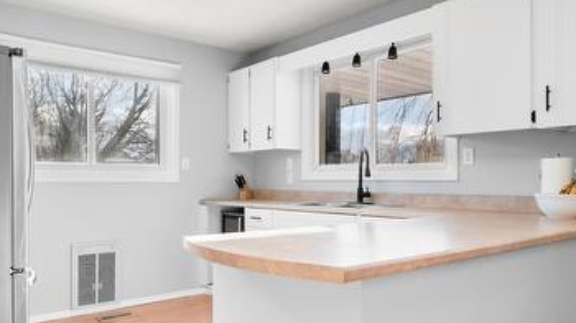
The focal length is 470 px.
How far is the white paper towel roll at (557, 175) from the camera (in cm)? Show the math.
Endpoints: (557, 156), (557, 194)
Physical span ≈ 18.8 cm
Apparent span = 194 − 156 = 38 px
Depth = focal length × physical span ÷ apparent span = 470 × 18.8 ÷ 38 = 232.5 cm
